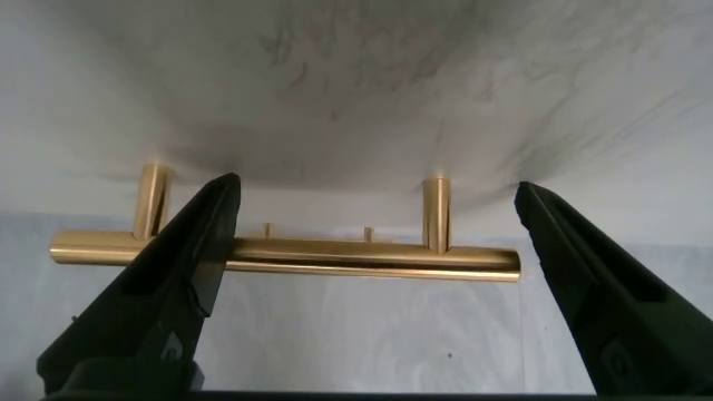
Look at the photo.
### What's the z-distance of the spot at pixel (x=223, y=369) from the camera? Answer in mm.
about 459 mm

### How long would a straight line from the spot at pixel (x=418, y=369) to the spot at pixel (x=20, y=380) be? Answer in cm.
about 49.8 cm

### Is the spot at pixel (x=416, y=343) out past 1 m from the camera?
no

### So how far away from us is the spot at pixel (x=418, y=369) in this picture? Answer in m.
about 0.472 m

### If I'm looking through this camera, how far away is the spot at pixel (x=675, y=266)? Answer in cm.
about 49.3 cm

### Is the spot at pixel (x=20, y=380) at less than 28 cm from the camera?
no

